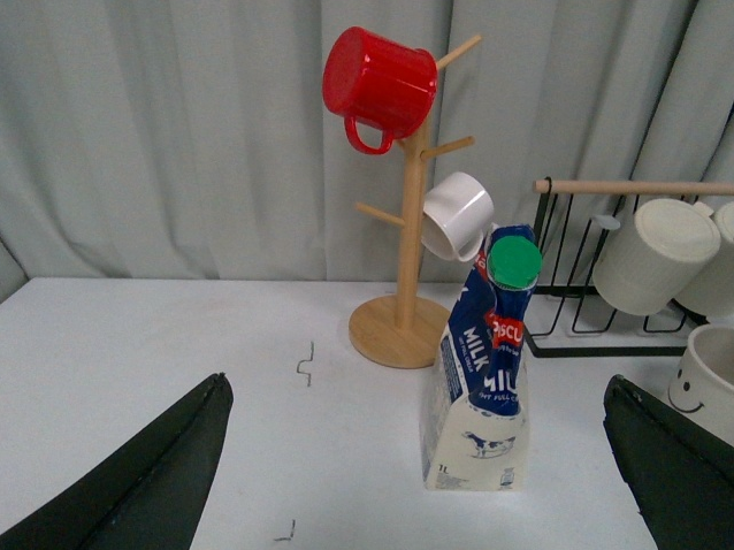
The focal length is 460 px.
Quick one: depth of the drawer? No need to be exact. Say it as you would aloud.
Drawer not visible.

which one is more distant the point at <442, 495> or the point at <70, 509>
The point at <442, 495>.

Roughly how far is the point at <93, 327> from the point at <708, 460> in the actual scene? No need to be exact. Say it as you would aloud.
Sixty centimetres.

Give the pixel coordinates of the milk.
<481, 390>

